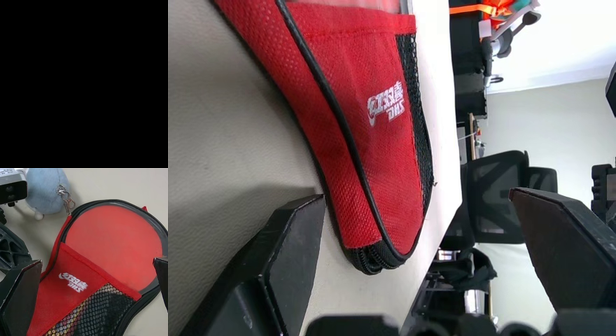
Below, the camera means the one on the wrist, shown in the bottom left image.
depth reading for the metal clip at (64,195): 0.250 m.
depth reading for the spot at pixel (57,270): 0.219 m.
depth reading for the spot at pixel (85,335): 0.182 m.
depth reading for the spot at pixel (12,169): 0.175 m.
depth reading for the spot at pixel (59,239): 0.243 m.
